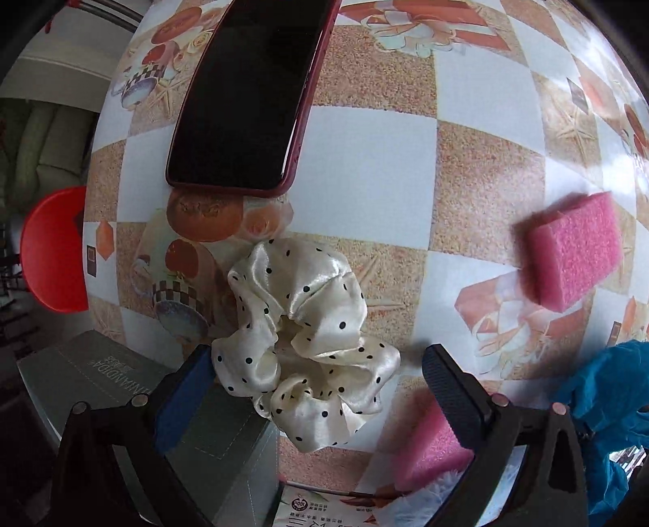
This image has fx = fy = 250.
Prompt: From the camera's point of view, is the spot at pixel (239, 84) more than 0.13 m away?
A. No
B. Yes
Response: A.

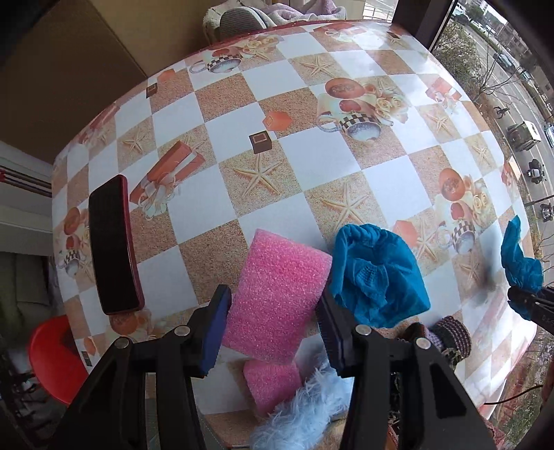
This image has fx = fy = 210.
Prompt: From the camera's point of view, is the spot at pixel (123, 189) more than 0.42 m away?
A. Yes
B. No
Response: B.

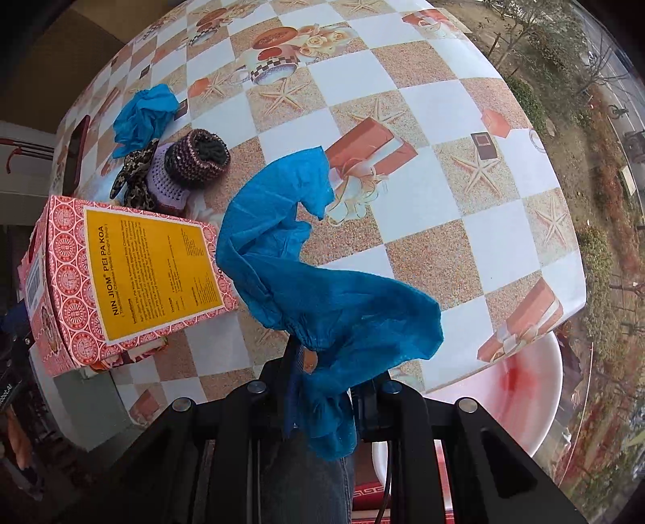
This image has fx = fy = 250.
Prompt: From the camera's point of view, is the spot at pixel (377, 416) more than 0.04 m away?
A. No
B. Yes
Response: B.

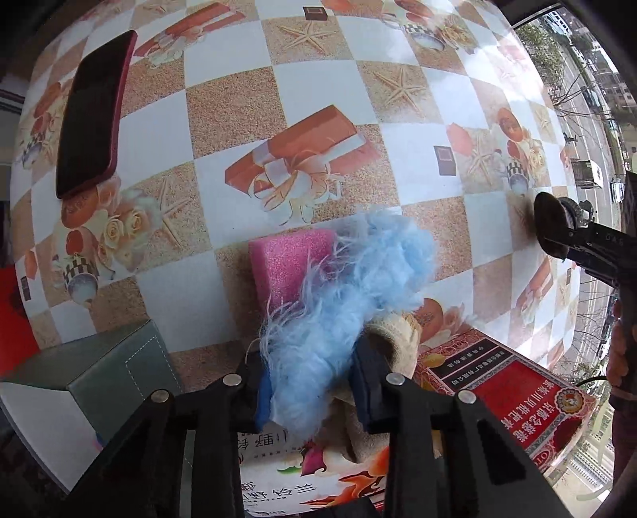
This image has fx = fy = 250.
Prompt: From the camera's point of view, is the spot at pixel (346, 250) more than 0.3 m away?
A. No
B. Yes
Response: A.

